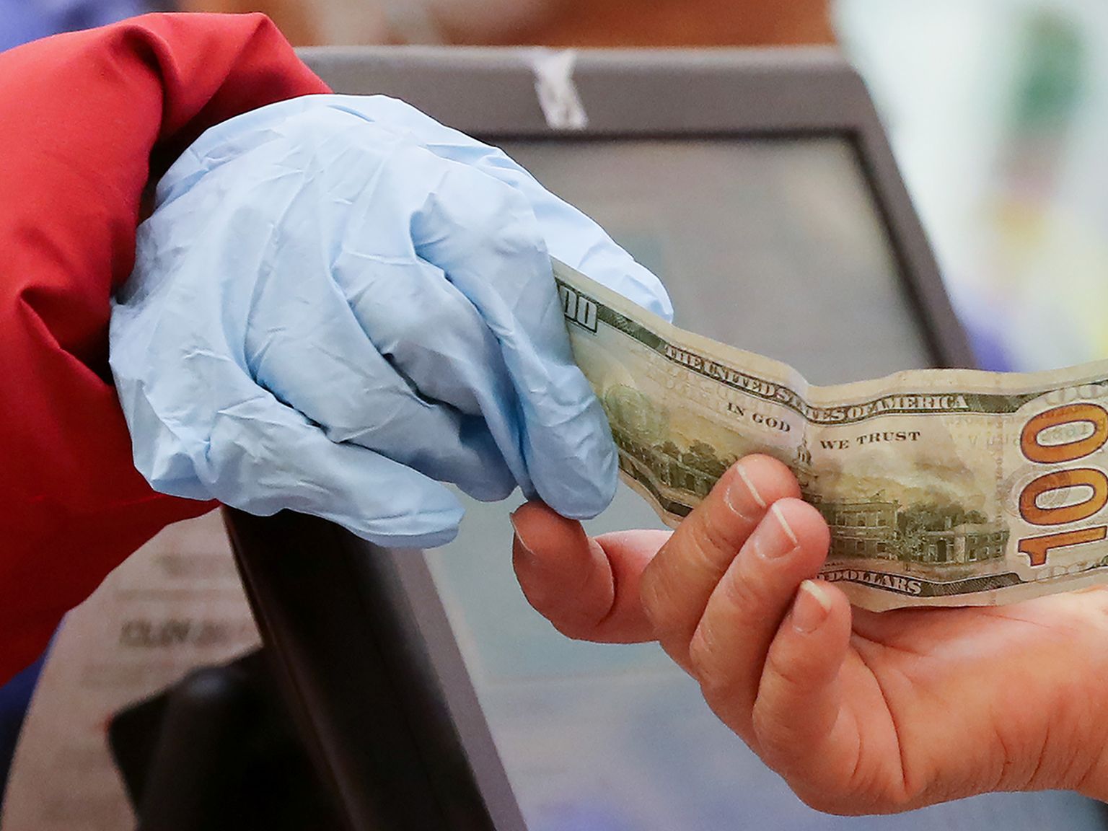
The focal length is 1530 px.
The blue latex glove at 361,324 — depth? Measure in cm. Somewhere near 36.2cm.
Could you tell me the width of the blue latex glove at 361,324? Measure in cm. Roughly 9.9cm.
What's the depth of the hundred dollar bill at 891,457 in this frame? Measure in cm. About 37.9cm.
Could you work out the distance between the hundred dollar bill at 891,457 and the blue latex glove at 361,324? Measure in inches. ~5.2in
